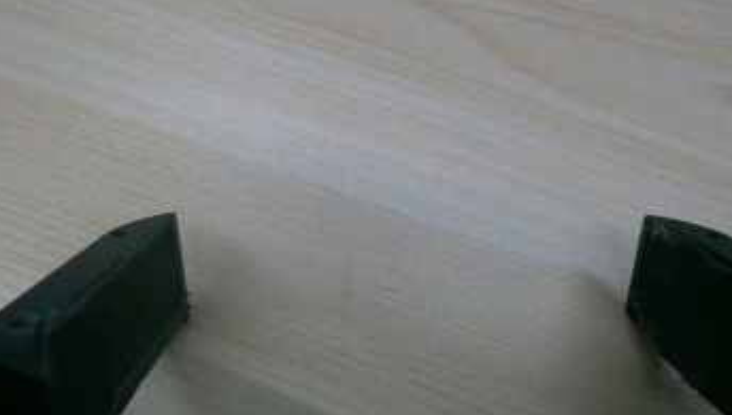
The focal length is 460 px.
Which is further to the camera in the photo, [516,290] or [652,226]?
[516,290]

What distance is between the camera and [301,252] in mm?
104

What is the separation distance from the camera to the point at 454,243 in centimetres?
10.5

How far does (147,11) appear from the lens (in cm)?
13.8

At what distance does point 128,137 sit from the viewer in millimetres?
117

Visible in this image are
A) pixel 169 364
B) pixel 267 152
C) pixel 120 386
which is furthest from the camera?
pixel 267 152

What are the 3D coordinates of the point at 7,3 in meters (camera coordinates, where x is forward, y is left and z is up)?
(0.139, 0.110, 0.063)

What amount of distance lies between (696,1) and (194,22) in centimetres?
15.2

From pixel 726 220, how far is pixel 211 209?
0.120 meters

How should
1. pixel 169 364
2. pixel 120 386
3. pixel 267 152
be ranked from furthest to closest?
1. pixel 267 152
2. pixel 169 364
3. pixel 120 386

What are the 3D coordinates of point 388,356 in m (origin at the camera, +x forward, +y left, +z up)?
(0.093, -0.005, -0.030)

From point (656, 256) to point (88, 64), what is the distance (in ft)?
0.476

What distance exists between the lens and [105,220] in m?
0.107

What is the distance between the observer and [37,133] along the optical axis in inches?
4.65

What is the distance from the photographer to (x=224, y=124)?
11.9cm

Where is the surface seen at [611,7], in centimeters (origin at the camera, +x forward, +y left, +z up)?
(13.8, -7.5, 6.1)

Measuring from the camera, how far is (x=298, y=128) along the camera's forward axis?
0.389 ft

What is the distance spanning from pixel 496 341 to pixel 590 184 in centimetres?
4.6

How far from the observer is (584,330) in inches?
3.78

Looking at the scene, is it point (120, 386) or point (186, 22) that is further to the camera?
point (186, 22)

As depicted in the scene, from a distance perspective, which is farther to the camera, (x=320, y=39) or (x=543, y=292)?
(x=320, y=39)

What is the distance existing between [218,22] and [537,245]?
10.8 centimetres

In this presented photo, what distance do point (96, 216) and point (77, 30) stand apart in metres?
0.064
